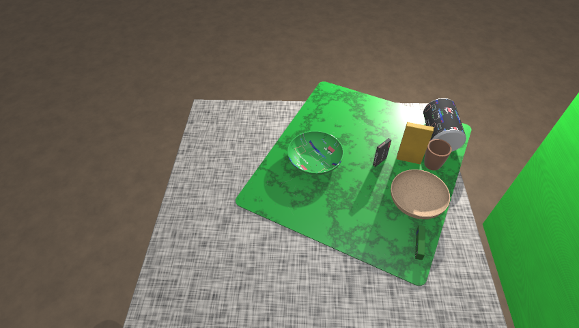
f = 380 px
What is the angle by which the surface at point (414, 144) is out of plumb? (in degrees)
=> 0°
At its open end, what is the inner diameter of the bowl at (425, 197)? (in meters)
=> 0.11 m
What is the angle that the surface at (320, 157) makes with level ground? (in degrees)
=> 0°
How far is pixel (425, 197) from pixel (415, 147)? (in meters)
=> 0.11 m
